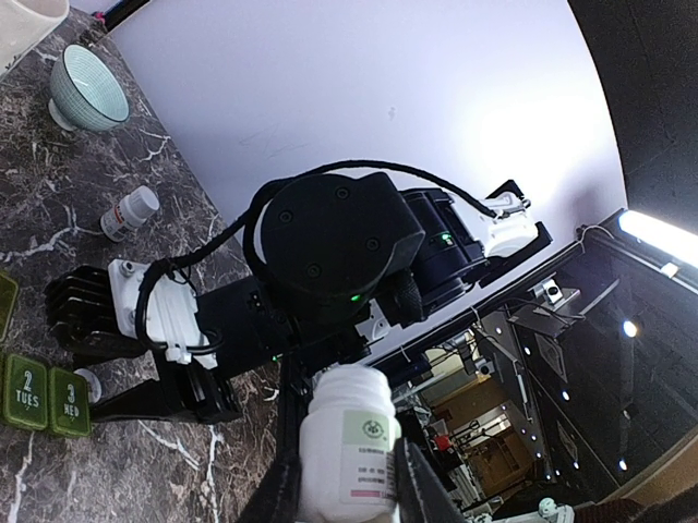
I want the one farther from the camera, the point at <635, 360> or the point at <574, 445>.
the point at <574, 445>
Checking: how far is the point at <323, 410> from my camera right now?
approximately 9.3 centimetres
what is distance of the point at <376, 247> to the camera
approximately 15.5 centimetres
